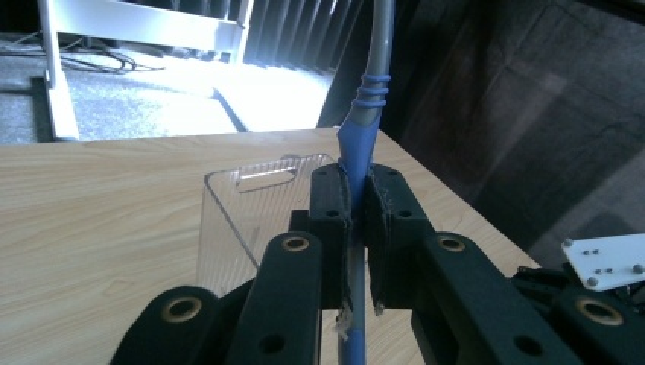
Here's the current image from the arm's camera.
What distance is point column 174, row 283 from the camera at? Report lengths in centimeters. No need to be exact. Reply in plain English.
The photo places point column 174, row 283 at a depth of 26 centimeters.
What distance is point column 531, row 34 from the camera at? Report lengths in centimeters. No need to be exact. Reply in plain English.
The photo places point column 531, row 34 at a depth of 116 centimeters.
What distance is point column 554, row 134 from the camera at? Report lengths in centimeters. No need to be exact. Reply in plain English.
The photo places point column 554, row 134 at a depth of 117 centimeters.
What distance is point column 52, row 117 from the camera at? Report lengths in centimeters. No need to be exact. Reply in plain English.
The photo places point column 52, row 117 at a depth of 117 centimeters.
What distance is point column 32, row 332 from the camera at? Report lengths in centimeters. No need to be exact. Reply in plain English.
The photo places point column 32, row 332 at a depth of 21 centimeters.
